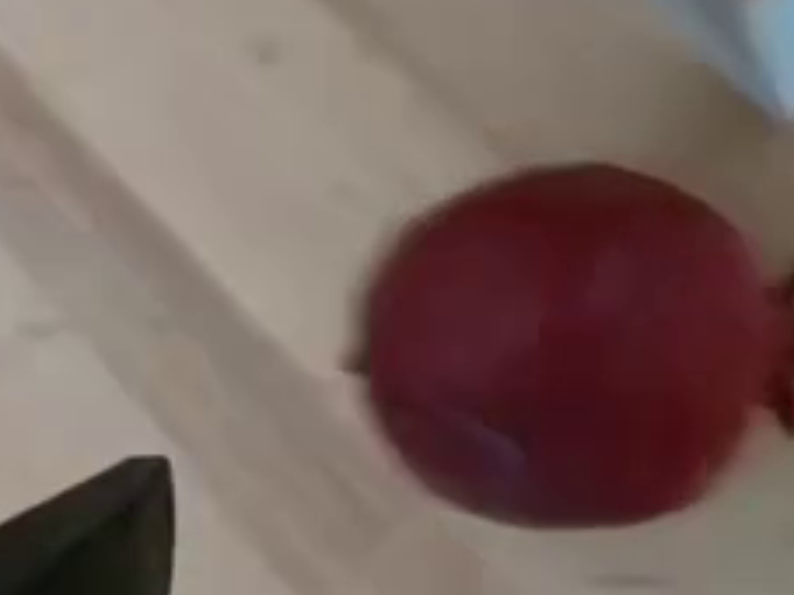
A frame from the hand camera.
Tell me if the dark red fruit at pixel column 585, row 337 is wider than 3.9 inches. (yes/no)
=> no
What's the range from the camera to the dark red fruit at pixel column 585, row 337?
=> 12 centimeters
